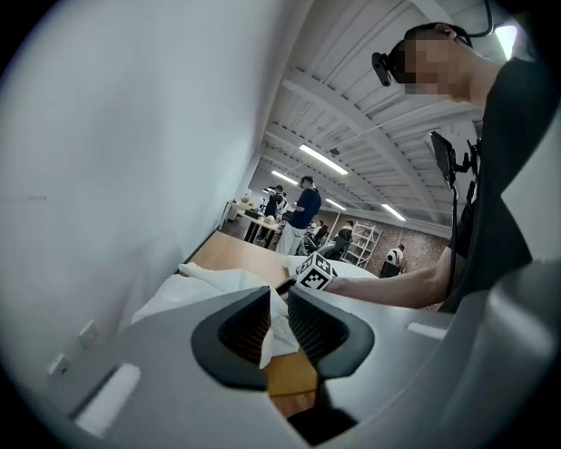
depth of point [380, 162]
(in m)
Around 2.657 m.

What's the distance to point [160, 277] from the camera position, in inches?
Around 33.1 in.

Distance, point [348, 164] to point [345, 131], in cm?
Around 144.1 cm.

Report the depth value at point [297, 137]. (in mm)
Around 3210 mm.

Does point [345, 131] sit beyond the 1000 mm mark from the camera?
Yep.

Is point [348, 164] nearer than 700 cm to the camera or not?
Yep.

